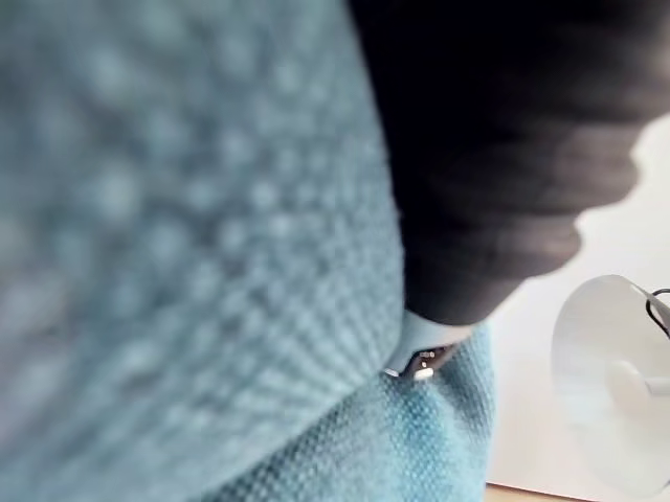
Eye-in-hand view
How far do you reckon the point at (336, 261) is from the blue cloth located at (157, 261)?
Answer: approximately 3.3 cm
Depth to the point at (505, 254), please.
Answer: approximately 5.8 cm
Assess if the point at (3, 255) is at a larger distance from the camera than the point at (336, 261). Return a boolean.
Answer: false
